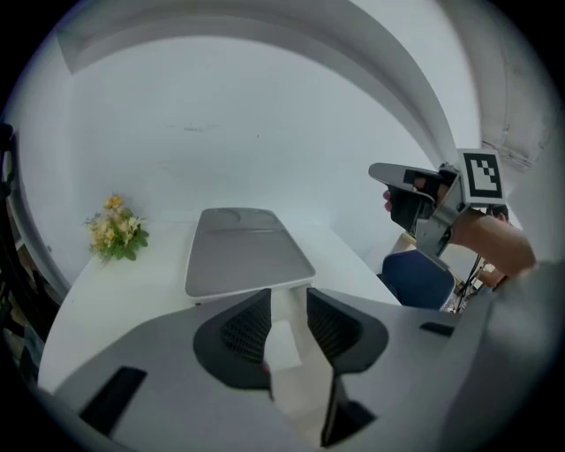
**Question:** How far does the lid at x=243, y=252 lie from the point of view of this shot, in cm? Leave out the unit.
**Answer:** 22.2

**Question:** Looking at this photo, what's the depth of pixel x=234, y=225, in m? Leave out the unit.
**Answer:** 0.281

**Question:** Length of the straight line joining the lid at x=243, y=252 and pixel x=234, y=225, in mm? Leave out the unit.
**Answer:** 84

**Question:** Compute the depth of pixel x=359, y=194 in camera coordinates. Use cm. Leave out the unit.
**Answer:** 54.3

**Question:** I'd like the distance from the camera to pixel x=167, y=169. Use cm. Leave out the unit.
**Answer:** 28.3

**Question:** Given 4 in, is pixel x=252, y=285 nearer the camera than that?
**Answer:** no

